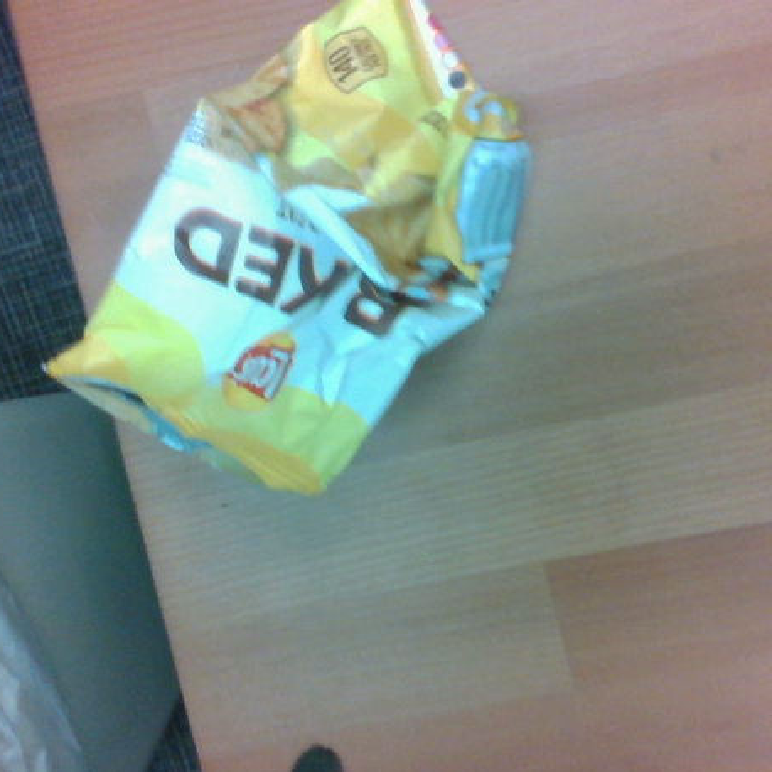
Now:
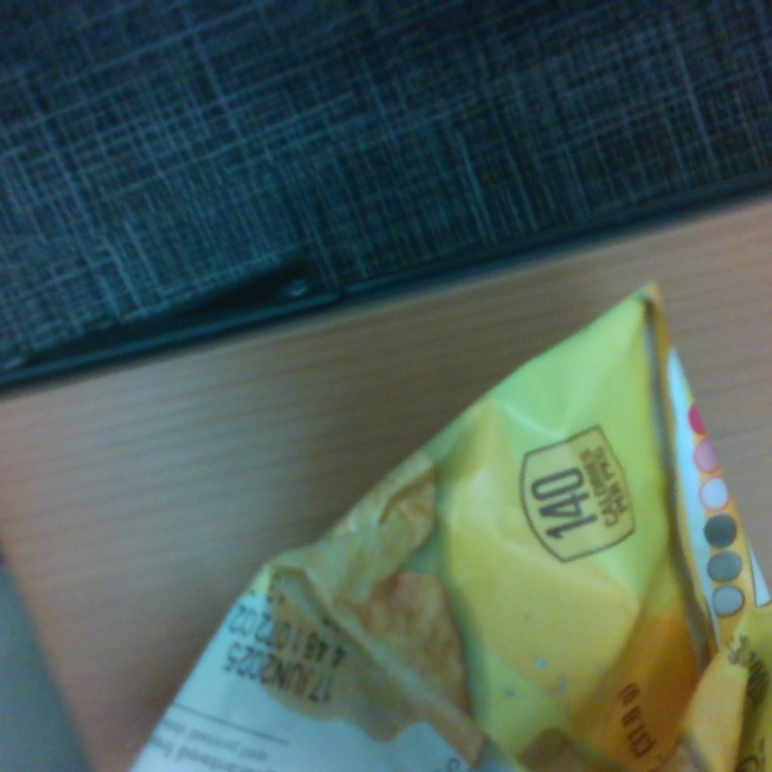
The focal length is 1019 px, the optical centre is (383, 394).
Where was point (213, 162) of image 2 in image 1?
hidden
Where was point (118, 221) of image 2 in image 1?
hidden
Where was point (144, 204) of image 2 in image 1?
hidden
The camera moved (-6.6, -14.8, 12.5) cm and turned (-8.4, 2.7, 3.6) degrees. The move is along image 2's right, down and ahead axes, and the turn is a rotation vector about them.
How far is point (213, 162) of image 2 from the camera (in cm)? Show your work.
Same point in image 1: hidden, so can't triangulate
Depth by eye ≈ 61.2 cm
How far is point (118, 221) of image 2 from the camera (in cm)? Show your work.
Same point in image 1: hidden, so can't triangulate
Depth by eye ≈ 62.2 cm
